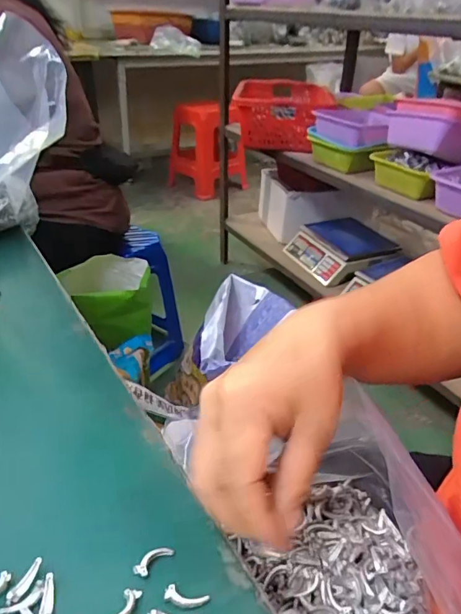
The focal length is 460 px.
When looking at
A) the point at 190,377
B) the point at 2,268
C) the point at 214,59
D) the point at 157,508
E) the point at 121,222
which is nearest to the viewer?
the point at 157,508

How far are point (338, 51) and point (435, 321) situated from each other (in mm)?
2401

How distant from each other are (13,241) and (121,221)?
0.556 metres

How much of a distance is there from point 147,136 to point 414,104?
71.59 inches

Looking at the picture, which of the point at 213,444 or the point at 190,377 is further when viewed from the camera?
the point at 190,377

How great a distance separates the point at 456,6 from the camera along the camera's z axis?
1.078 metres

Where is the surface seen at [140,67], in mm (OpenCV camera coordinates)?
(-370, -982, 1879)

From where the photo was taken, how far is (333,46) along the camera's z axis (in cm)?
227.3

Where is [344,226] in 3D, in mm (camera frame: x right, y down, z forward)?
(393, -278, 1577)

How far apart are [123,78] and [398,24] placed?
4.627 ft

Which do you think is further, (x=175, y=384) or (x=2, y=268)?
(x=175, y=384)

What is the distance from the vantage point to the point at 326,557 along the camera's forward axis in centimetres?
27.6

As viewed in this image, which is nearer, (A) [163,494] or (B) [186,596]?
(B) [186,596]

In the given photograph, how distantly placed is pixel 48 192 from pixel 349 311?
2.871 feet

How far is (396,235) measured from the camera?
5.070ft

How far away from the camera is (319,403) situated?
23.3 cm

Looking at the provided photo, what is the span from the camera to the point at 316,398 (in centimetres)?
23.3

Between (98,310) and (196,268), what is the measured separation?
1233 millimetres

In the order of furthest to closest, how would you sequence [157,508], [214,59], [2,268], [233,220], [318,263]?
[214,59] > [233,220] > [318,263] > [2,268] > [157,508]

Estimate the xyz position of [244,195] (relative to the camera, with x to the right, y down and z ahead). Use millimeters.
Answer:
(66, -527, 2158)

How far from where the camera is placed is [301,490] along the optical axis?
0.229 m

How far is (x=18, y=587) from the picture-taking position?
21.7cm

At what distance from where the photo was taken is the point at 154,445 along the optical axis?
293 millimetres
